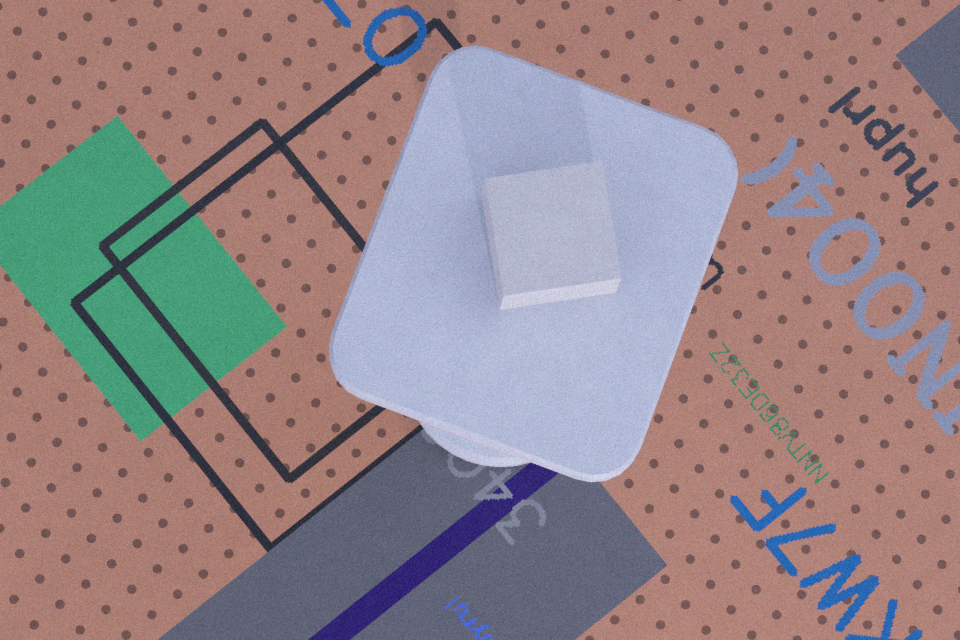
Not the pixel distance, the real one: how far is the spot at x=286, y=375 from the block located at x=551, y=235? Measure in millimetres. 225 millimeters.
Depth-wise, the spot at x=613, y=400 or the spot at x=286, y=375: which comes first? The spot at x=613, y=400.
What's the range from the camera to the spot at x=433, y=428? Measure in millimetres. 1172 millimeters.
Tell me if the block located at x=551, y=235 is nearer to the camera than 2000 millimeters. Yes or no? Yes.
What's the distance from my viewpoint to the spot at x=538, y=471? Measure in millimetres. 1179 millimeters.
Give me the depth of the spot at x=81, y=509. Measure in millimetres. 1172 millimeters.
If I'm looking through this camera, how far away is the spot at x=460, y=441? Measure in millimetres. 1172 millimeters.
